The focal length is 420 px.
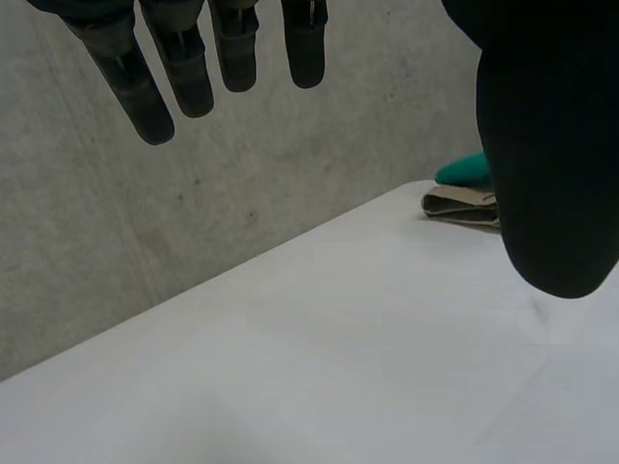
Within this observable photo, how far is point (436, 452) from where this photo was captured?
282mm

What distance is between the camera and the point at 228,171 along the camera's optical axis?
738mm

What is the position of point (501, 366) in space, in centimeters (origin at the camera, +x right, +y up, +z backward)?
(16.1, -11.3, -34.3)

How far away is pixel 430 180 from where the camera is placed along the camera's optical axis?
967 mm

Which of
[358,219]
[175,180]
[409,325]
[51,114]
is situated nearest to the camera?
[409,325]

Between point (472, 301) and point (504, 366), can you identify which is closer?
point (504, 366)

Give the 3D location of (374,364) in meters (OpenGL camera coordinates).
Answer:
(0.061, -0.124, -0.388)

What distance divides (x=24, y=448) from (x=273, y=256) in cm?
44.2

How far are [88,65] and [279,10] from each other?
0.358 m

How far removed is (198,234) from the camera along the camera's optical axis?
2.360ft

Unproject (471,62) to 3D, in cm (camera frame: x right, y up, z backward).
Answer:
(44.4, 46.3, -111.6)

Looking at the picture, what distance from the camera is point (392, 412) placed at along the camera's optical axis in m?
0.327

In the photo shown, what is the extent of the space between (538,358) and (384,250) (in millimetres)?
315

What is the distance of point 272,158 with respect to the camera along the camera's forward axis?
788 mm

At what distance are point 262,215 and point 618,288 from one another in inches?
22.04

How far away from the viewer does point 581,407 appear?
286mm

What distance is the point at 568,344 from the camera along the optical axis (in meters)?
0.346

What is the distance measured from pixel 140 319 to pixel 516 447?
0.549 m

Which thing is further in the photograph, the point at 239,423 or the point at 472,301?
the point at 472,301

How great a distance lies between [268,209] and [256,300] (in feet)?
0.809

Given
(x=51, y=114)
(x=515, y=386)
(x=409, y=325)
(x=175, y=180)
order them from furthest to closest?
1. (x=175, y=180)
2. (x=51, y=114)
3. (x=409, y=325)
4. (x=515, y=386)

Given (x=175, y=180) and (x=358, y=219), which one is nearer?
(x=175, y=180)

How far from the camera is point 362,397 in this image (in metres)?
0.351
